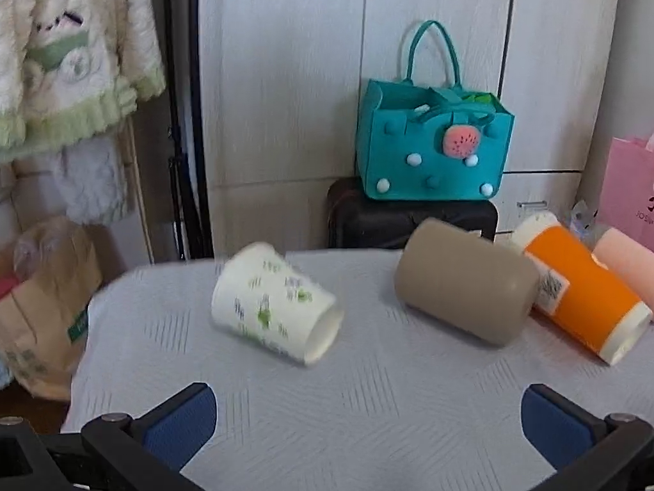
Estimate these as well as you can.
Operator: Answer false or true: the tan cup located at x=473, y=283 is to the left of the white paper cup located at x=263, y=301.
Robot: False
Operator: Suppose the image is mirrored across its vertical midline. Is the paper bag located at x=39, y=324 then left or right of centre?
Robot: Right
Operator: Moving the tan cup located at x=473, y=283 away from the photo's centre by pushing: which side is the pusher on, left or right?
Robot: Left
